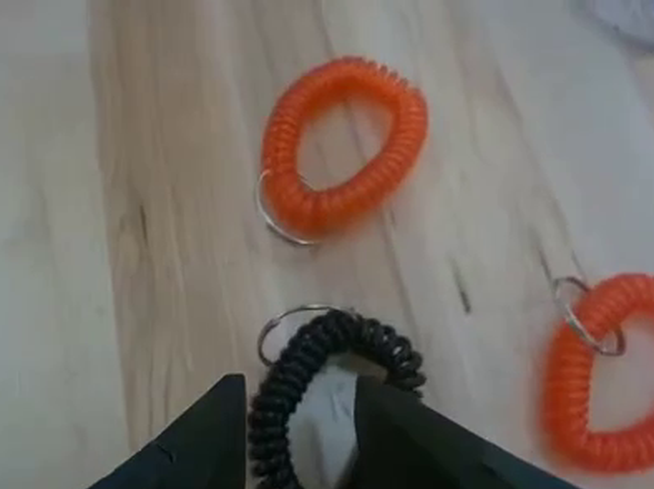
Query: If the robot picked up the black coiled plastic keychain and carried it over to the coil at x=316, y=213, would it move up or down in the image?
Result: up
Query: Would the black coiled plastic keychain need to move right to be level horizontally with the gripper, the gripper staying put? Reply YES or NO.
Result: NO
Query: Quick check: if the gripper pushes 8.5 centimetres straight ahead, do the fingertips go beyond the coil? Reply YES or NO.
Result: YES
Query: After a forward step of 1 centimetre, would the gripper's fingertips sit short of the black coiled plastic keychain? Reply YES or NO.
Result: YES
